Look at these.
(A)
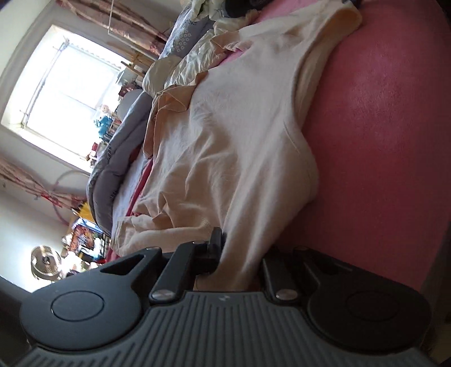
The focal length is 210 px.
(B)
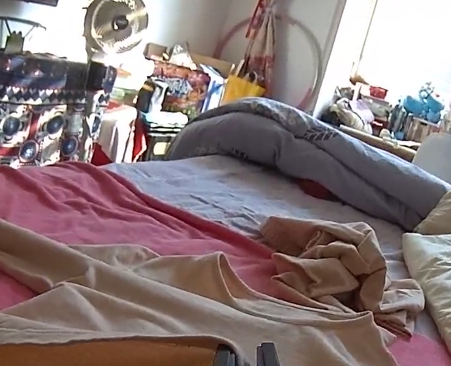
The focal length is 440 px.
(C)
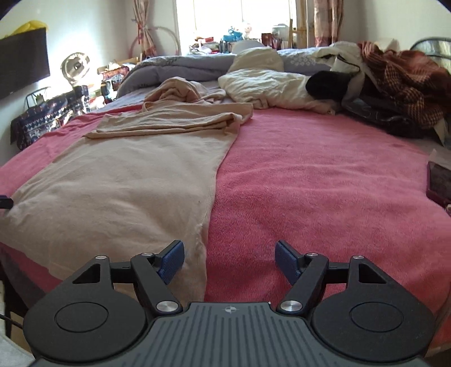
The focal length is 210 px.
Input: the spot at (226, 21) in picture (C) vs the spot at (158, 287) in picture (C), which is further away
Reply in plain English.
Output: The spot at (226, 21) in picture (C) is further.
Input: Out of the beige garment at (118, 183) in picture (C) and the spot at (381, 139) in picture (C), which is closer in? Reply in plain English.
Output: That would be the beige garment at (118, 183) in picture (C).
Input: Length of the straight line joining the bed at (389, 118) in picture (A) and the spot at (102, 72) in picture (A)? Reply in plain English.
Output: Just about 3.418 meters.
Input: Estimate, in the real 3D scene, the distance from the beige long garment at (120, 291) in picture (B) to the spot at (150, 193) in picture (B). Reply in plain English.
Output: They're about 0.395 meters apart.
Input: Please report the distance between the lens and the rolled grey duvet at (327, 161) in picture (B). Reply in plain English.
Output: 1.149 meters, roughly.
